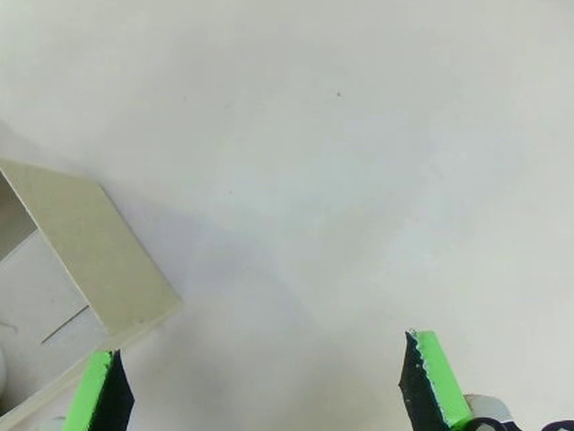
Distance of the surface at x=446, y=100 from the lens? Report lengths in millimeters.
241 mm.
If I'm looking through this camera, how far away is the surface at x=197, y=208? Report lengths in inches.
9.8 in.
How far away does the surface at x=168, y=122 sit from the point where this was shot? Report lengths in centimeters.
25.3 cm.
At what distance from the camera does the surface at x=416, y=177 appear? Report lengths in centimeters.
23.9 cm.
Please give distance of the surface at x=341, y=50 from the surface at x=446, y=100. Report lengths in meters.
0.061 m.
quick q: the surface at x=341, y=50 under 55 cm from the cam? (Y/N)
Y.
